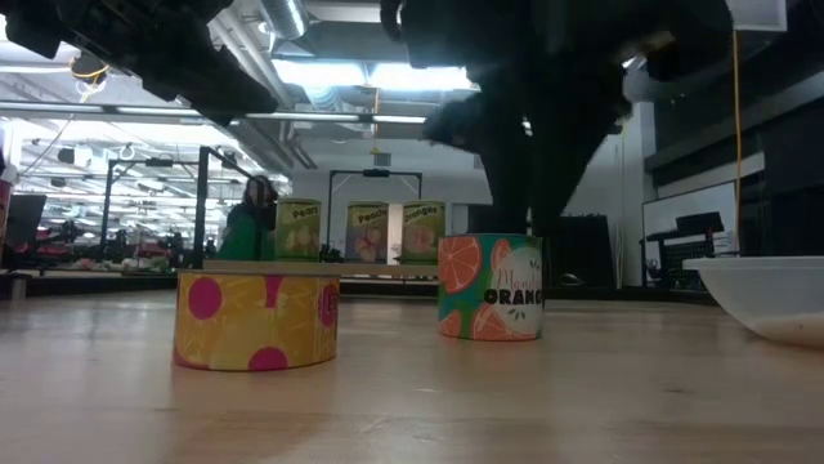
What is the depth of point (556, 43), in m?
0.225
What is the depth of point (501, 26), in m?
0.212
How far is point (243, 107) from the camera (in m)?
0.338
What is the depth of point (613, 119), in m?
0.226
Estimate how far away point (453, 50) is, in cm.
23.3
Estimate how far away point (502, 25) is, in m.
0.212
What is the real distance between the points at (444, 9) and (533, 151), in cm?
8.3
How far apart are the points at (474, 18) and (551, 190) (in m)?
0.094
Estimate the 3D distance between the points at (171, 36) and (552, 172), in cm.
27.3
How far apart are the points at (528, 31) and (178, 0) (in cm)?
27.8
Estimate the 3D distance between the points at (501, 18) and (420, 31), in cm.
4.1
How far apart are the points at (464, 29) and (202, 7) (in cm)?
26.2
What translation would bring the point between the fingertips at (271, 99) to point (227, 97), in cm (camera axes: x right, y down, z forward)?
-2.8, 0.2, -1.3
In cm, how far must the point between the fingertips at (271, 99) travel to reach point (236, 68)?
3.2
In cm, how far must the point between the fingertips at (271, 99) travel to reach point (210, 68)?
4.6
